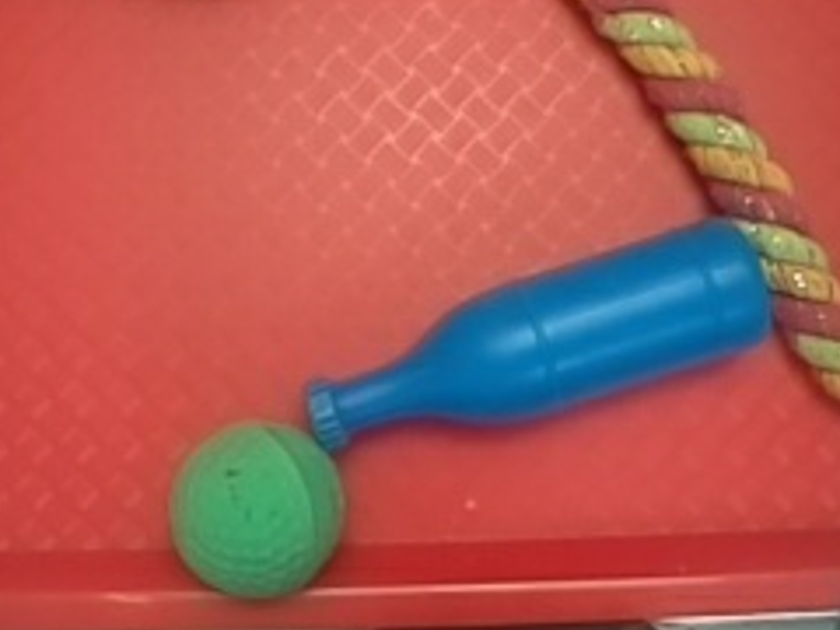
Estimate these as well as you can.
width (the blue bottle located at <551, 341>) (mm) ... 32
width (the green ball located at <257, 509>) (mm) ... 39
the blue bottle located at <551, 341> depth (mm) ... 263
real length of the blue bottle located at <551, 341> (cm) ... 11.0
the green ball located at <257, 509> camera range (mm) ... 257
